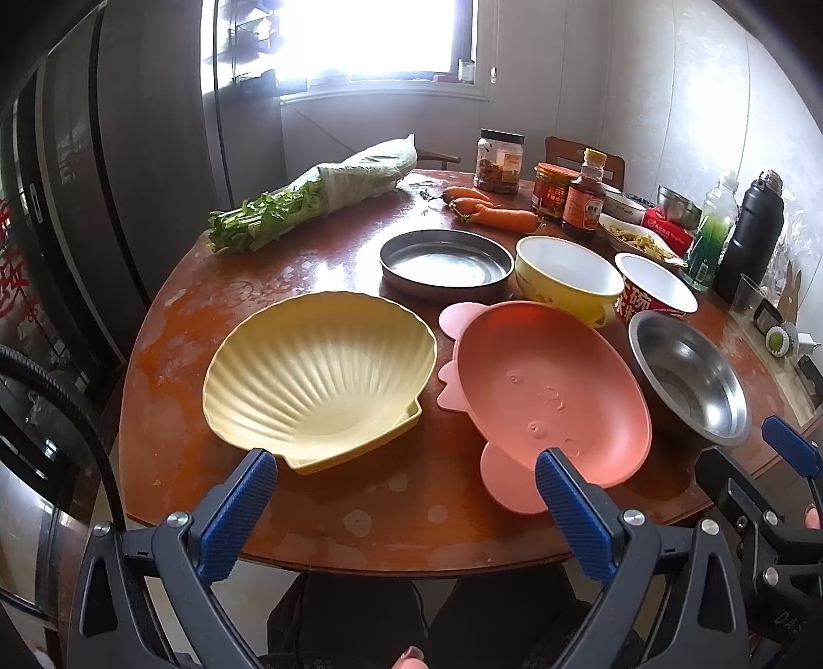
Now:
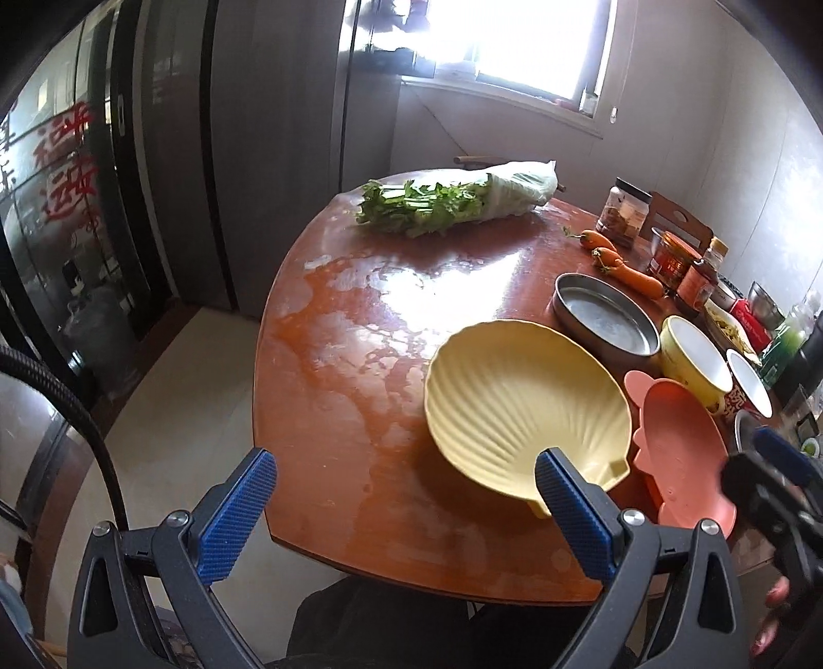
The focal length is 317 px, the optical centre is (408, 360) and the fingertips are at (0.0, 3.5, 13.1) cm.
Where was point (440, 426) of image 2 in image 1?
[216, 413]
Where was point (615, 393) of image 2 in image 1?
[421, 332]
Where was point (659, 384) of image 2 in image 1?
[496, 309]
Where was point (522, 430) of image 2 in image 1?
[312, 394]
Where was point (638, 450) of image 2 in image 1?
[444, 386]
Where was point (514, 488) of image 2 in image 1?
[297, 449]
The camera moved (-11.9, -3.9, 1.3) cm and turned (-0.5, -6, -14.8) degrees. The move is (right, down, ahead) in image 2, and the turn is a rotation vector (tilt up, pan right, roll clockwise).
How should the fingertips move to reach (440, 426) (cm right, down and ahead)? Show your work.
In image 1: (216, 413)
Lens distortion: too large to triangulate
Estimated depth ≈ 17.1 cm
Right of the camera = (x - centre x) × depth / focal length = (440 - 408) × 17.1 / 317 = 1.7 cm
Down from the camera = (y - centre y) × depth / focal length = (426 - 360) × 17.1 / 317 = 3.6 cm
From the fingertips = (right, down, depth) - fingertips = (1.7, 3.6, 17.1) - (0.0, 3.5, 13.1) = (1.7, 0.1, 4.0) cm
Between the fingers? no
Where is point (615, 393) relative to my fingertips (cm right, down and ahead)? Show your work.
In image 1: (421, 332)
Lens distortion: too large to triangulate
Estimated depth ≈ 20.0 cm
Right of the camera ≈ 15.5 cm
Down from the camera ≈ 2.5 cm
From the fingertips = (right, down, depth) - fingertips = (15.5, 2.5, 20.0) - (0.0, 3.5, 13.1) = (15.5, -1.0, 6.9) cm
Between the fingers? no
